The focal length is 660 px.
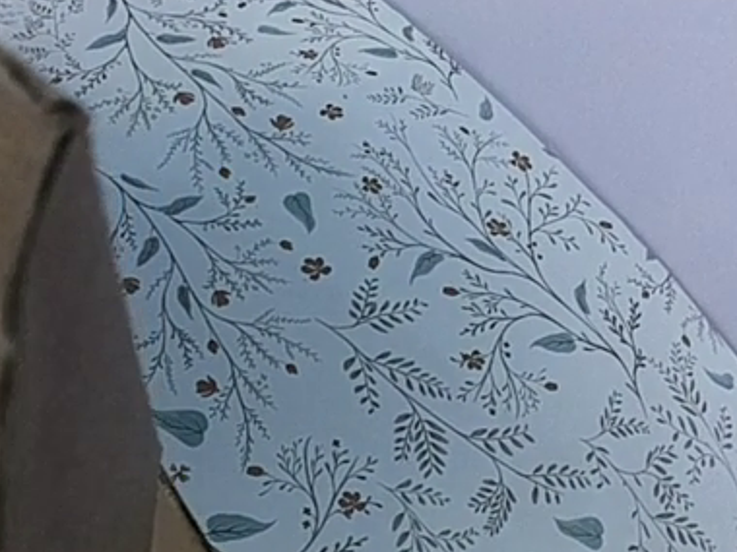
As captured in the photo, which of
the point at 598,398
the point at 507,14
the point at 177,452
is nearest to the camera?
the point at 177,452

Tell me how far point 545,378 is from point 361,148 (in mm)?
202

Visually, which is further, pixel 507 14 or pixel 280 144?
pixel 507 14

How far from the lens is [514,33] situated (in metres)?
0.491

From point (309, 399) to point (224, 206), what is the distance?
13.9 centimetres

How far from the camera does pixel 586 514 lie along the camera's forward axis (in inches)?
13.42

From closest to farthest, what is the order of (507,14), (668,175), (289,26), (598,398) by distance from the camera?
(598,398), (668,175), (507,14), (289,26)

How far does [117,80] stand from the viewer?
454mm

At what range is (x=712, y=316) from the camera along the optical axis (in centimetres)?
44.4

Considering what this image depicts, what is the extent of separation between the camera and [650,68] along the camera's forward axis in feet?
1.345

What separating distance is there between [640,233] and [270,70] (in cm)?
30.7

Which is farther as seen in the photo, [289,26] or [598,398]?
[289,26]

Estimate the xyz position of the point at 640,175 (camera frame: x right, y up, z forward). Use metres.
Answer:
(0.200, 0.075, 0.454)

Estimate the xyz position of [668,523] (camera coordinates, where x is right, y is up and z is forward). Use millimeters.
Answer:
(181, -143, 347)

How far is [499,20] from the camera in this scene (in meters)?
0.497

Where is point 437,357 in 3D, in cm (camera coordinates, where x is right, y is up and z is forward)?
(4.0, -4.6, 37.7)

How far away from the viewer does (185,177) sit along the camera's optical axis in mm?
413

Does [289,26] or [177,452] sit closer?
[177,452]

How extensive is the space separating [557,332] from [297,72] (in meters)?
0.273

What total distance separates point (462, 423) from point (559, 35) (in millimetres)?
293

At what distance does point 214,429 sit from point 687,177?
349mm

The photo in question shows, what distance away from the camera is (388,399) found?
35.5 centimetres

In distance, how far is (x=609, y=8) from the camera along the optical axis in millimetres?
413
